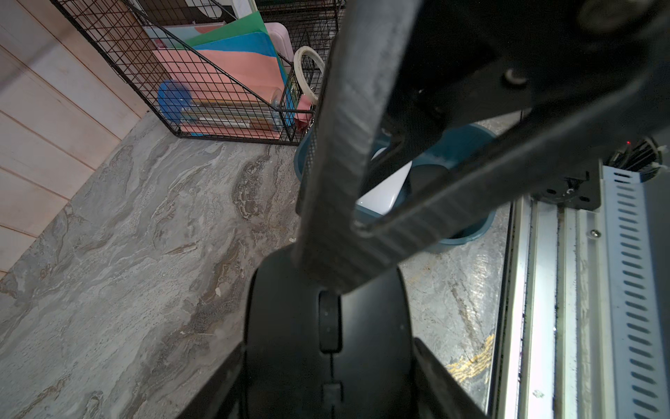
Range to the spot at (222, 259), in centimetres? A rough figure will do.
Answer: Approximately 34 centimetres.
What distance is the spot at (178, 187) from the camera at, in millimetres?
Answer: Approximately 404 millimetres.
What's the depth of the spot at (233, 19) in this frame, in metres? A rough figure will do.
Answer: About 0.34 metres.
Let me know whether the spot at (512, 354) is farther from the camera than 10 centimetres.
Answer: Yes.
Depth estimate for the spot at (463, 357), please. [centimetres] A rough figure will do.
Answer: Maybe 25 centimetres.
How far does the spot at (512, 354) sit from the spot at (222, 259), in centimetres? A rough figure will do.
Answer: ~37 centimetres
